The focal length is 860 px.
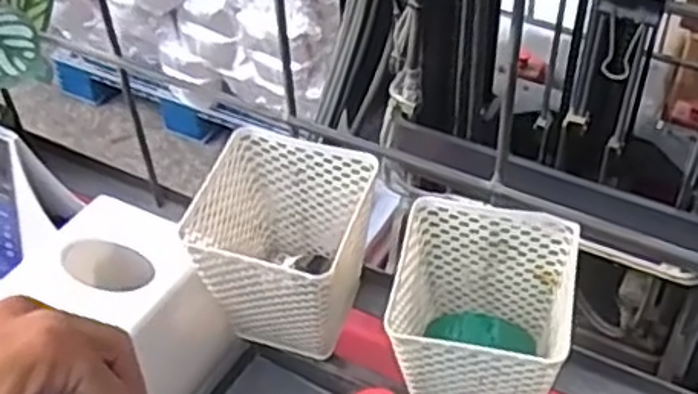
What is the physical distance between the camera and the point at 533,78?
206.5 cm

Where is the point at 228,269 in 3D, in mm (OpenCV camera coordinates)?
(-84, 51, 621)

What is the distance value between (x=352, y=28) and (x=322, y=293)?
130.4 centimetres

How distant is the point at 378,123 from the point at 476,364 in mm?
1437

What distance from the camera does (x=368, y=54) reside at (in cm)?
187.3

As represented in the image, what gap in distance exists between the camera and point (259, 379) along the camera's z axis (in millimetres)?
730

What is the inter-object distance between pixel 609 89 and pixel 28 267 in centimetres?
127.4

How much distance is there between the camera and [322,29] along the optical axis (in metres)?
2.618

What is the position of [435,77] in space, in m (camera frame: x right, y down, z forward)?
(0.180, -0.246, 1.758)

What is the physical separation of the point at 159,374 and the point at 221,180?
160 mm

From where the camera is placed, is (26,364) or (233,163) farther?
(233,163)

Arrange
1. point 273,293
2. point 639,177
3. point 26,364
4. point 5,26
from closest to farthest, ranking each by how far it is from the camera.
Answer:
point 26,364 → point 273,293 → point 5,26 → point 639,177

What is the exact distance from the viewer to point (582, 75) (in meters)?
1.690

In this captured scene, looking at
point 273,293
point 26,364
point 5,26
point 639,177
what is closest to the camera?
point 26,364

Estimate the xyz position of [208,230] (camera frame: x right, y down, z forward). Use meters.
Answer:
(-0.107, 0.026, 0.681)

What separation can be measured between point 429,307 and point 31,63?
394 millimetres

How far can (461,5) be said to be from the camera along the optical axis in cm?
160.6

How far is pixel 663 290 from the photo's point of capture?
198.7 cm

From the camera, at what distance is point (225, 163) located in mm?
682

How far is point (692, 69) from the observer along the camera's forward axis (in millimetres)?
1949

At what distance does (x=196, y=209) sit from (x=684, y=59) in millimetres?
1607

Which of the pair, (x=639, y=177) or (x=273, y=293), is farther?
(x=639, y=177)
